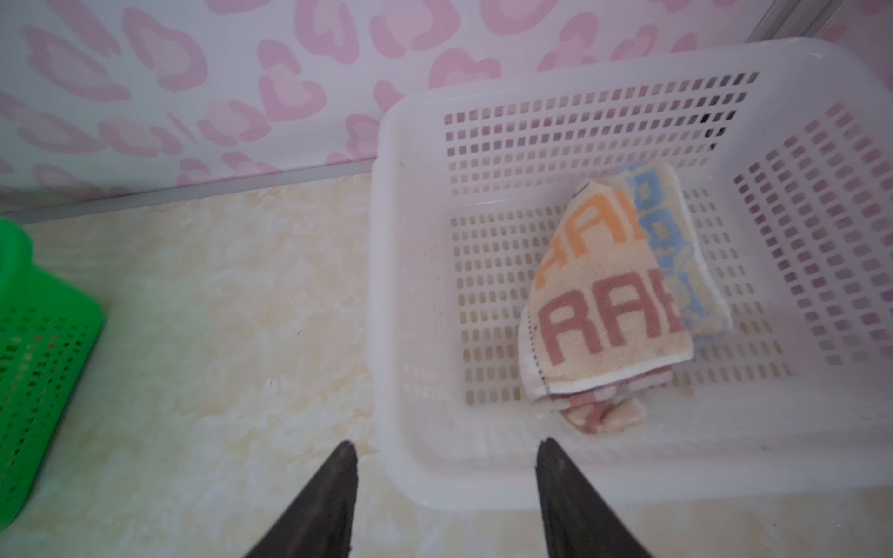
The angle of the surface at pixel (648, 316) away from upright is 75°.
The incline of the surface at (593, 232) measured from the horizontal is 34°.
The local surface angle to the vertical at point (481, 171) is 17°.
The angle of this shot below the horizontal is 66°.
